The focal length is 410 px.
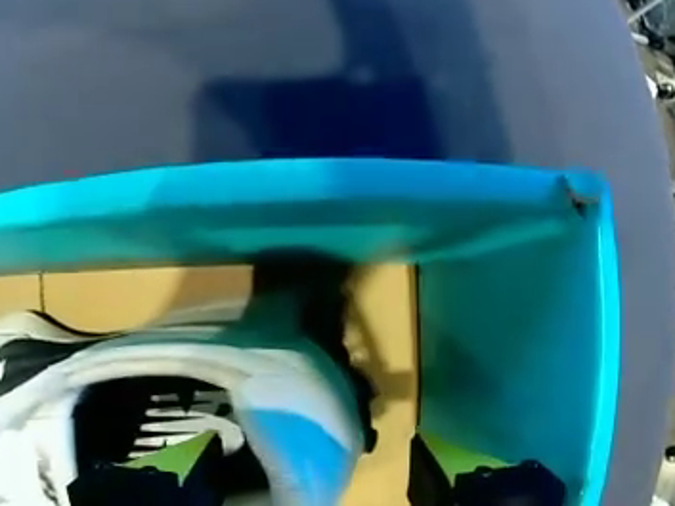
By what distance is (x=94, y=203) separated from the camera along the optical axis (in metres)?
0.067

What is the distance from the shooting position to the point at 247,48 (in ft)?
0.703

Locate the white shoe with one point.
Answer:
(94, 405)

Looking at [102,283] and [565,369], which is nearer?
[565,369]

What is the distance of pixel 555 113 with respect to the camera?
0.233 m

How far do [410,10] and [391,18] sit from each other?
16mm

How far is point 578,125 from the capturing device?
0.235m

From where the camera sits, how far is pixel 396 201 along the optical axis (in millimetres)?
75

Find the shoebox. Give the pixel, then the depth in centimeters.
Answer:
[192,205], 6.9 centimeters

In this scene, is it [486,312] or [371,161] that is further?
[486,312]

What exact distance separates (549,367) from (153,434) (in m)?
0.151

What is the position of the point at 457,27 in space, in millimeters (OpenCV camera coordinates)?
(80, -150, 230)

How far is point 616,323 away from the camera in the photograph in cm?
7.4

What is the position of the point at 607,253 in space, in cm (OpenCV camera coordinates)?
(5.9, -0.1, 7.5)

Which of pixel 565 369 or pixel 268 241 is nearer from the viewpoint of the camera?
pixel 565 369

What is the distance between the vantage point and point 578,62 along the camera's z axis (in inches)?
9.43

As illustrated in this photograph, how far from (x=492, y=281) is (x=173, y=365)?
104 mm

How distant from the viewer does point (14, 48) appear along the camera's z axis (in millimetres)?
198

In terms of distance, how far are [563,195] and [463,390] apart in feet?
0.326
